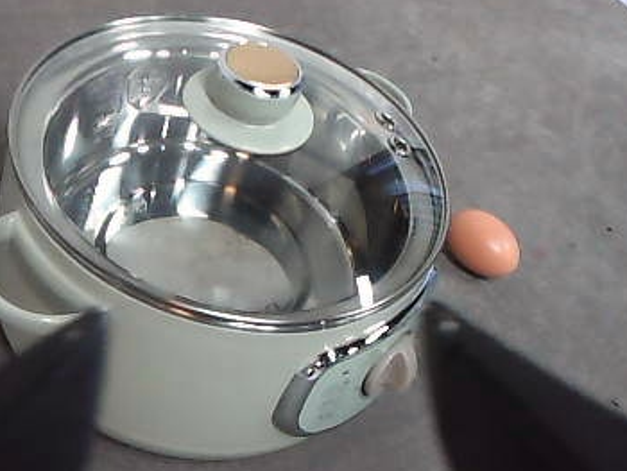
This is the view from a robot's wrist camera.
**Question:** Left or right in the image: which way should the pot located at column 221, row 188 be moved to line up with the gripper?
a: left b: right
**Answer:** b

**Question:** From the lid located at column 260, row 215 to the pot located at column 221, row 188: what is the 3D move in camera-relative left/right, up/down and forward/back?
a: 2.6 centimetres right, 1.8 centimetres up, 0.2 centimetres back b: 2.6 centimetres left, 1.8 centimetres up, 0.2 centimetres back
**Answer:** b

